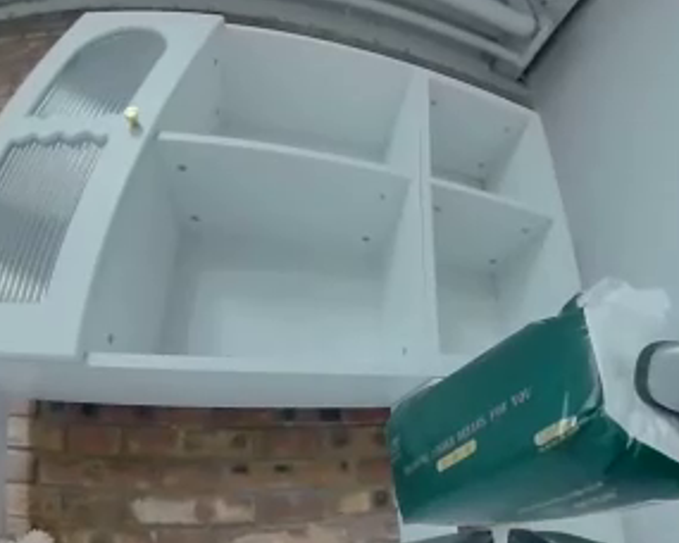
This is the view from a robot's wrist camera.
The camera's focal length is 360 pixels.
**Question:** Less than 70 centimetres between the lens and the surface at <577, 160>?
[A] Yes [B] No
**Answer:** B

